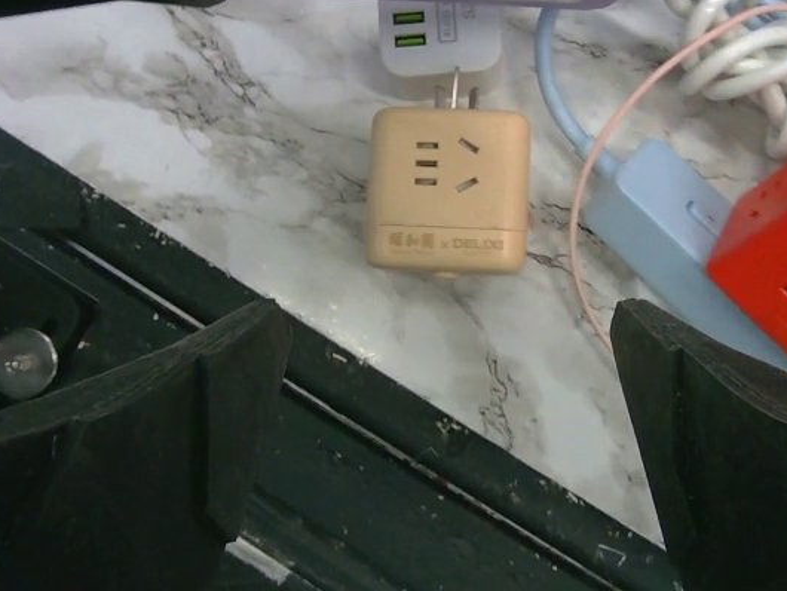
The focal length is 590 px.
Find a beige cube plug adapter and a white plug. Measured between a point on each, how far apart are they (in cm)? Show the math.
Beige cube plug adapter: at (449, 178), depth ≈ 20.1 cm
White plug: at (429, 40), depth ≈ 23.2 cm
Difference across the image ≈ 5.9 cm
Depth difference = 23.2 - 20.1 = 3.1 cm
Straight-line distance = √(difference across the image² + depth difference²) = √(5.9² + 3.1²) = 6.7 cm
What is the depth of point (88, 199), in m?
0.266
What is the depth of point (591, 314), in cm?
25.1
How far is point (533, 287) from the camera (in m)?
0.255
